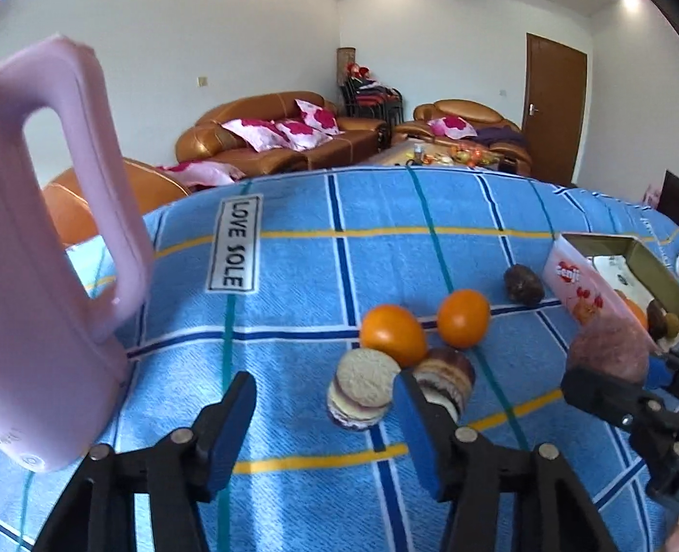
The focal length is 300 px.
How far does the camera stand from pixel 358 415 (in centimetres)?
12.3

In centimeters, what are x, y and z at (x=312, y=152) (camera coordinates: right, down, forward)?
(-18.9, -92.2, 206.7)

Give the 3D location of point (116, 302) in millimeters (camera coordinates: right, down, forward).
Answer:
(-120, 11, 127)

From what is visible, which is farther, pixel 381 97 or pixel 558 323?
pixel 381 97

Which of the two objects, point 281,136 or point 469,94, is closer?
point 281,136

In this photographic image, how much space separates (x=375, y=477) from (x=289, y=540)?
0.163 feet

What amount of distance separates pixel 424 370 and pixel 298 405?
0.217ft

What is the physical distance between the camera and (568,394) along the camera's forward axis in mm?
97

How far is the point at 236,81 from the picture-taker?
219.8 cm

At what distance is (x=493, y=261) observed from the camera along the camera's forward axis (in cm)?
23.4

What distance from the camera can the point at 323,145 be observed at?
223.7 centimetres

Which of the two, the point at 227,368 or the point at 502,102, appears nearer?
the point at 227,368

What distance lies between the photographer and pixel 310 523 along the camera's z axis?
3.68 inches

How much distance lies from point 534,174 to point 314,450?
4478 mm

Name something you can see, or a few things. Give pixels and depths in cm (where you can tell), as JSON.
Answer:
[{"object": "tall pink kettle", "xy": [17, 286]}, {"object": "dark brown fruit", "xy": [523, 283], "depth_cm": 19.9}]

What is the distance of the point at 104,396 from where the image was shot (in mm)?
127

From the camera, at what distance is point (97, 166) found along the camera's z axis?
0.090m

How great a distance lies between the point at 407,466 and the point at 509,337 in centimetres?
11.8
